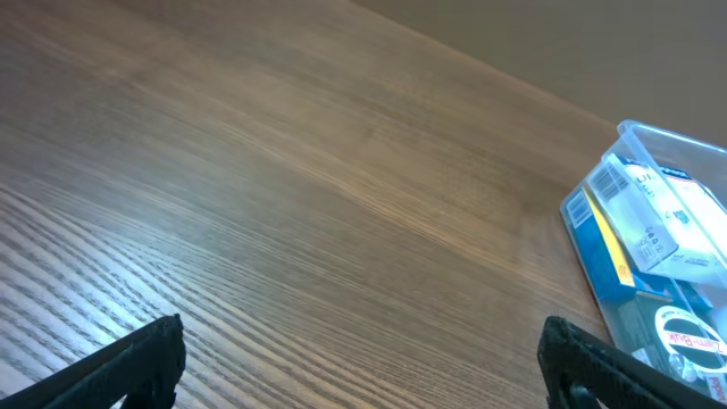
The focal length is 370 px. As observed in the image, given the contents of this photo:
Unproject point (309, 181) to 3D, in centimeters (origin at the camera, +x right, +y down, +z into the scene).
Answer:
(-4.5, -2.0, 30.2)

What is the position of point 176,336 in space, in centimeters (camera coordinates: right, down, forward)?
(-4.7, 3.3, 9.2)

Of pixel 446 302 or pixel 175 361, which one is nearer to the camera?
pixel 175 361

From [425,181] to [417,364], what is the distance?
167 millimetres

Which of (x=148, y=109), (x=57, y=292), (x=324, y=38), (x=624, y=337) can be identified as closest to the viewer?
(x=57, y=292)

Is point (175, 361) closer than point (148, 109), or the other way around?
point (175, 361)

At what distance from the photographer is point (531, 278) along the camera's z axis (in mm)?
300

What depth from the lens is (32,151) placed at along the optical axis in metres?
0.248

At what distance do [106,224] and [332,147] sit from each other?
0.182m

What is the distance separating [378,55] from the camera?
1.564 feet

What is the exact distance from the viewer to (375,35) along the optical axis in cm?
51.2

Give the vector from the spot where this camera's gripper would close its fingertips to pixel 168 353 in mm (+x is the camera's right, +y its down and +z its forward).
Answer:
(-46, 2, -7)

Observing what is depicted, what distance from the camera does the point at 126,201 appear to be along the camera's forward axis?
24.3 cm

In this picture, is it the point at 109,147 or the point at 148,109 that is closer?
the point at 109,147

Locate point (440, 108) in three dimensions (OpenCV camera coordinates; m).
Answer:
(0.089, -0.114, 0.433)

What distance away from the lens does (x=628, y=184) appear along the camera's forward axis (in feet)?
0.997

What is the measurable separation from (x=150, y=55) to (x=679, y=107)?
0.659 m

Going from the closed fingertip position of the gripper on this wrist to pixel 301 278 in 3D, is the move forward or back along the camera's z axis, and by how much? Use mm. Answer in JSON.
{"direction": "forward", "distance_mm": 148}

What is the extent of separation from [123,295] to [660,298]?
36.9 centimetres

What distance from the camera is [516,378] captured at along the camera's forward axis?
0.787ft

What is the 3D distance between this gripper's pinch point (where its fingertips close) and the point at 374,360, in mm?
140

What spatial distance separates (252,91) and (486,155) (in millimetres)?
250

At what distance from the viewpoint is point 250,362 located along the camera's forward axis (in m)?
0.202

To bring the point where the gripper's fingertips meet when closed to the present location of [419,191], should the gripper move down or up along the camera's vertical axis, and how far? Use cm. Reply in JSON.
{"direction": "up", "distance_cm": 4.6}

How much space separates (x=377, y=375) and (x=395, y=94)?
1.019 feet

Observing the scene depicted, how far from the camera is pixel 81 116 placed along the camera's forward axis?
279 millimetres

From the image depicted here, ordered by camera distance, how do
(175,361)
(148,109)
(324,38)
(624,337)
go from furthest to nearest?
(324,38) > (148,109) > (624,337) > (175,361)
